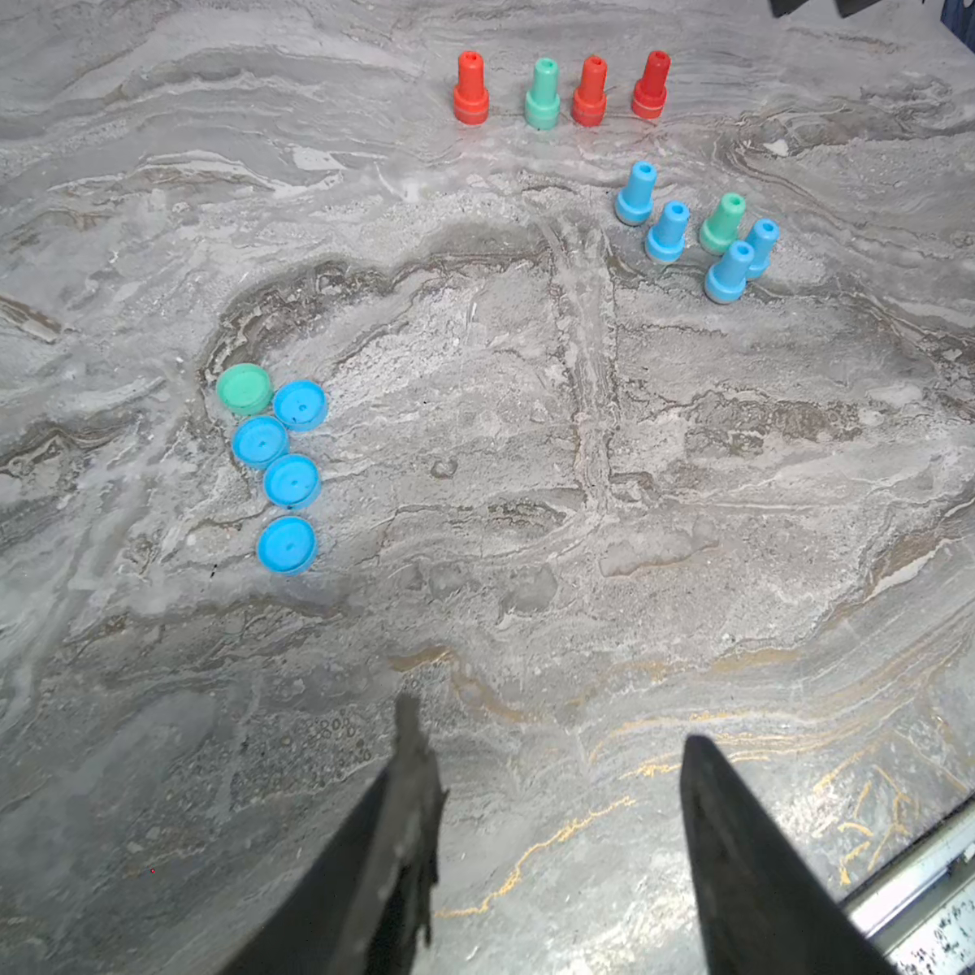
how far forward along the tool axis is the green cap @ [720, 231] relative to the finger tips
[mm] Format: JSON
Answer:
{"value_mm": 333}
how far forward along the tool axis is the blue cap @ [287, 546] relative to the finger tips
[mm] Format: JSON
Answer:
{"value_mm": 156}
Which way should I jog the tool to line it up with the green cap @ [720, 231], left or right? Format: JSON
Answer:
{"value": "right"}
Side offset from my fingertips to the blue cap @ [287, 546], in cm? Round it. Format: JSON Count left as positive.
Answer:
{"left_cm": 13}
